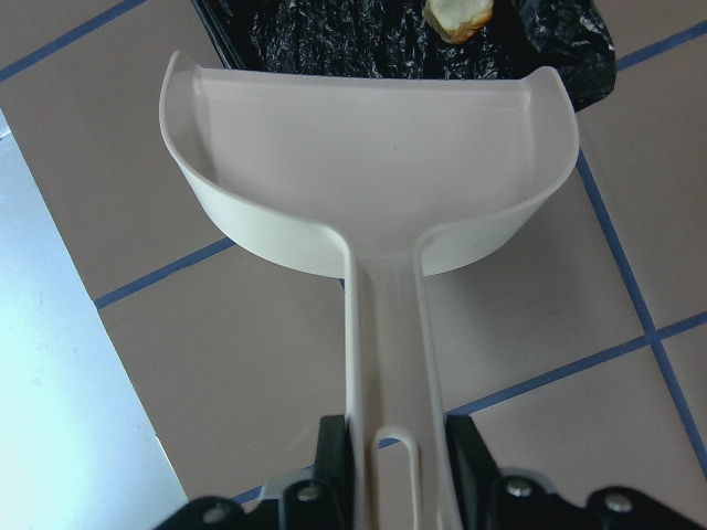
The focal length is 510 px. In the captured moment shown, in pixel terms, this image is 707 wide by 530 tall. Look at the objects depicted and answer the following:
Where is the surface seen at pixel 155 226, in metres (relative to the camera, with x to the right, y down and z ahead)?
(-0.193, -0.039, 0.492)

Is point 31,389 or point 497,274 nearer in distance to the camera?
point 497,274

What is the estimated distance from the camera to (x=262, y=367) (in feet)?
1.632

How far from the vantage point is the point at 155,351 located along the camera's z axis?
505mm

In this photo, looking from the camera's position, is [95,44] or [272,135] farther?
[95,44]

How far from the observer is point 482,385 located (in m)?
0.481

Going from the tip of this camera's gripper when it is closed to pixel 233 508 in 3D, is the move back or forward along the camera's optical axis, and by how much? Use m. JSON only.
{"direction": "back", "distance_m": 0.056}

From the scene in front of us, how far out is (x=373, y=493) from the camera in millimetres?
143

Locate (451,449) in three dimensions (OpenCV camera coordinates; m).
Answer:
(0.026, 0.049, 0.138)

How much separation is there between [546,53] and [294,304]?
0.973 feet

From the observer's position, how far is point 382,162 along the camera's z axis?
257mm

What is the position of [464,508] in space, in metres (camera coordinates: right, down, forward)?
(0.026, 0.058, 0.124)

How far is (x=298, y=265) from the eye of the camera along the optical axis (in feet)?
0.722

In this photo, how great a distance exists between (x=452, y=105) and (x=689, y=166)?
298mm

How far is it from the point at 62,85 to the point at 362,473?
1.649 feet

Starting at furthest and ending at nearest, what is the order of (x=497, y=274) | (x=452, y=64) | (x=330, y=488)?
(x=497, y=274), (x=452, y=64), (x=330, y=488)

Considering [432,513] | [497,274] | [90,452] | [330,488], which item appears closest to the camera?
[330,488]

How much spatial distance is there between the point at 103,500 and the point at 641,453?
1364 millimetres

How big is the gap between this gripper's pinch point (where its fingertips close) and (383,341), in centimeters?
3.4

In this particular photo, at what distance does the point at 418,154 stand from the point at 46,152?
0.409m

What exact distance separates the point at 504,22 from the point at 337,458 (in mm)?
402

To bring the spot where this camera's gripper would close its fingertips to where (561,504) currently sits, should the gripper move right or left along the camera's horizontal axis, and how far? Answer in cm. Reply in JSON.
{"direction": "right", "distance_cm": 3.1}

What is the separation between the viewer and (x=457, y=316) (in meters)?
0.477

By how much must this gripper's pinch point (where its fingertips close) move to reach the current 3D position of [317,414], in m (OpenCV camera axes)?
(-0.050, 0.086, 0.337)

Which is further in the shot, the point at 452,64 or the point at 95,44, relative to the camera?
the point at 95,44

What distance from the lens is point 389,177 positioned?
0.256 metres

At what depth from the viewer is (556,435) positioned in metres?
0.480
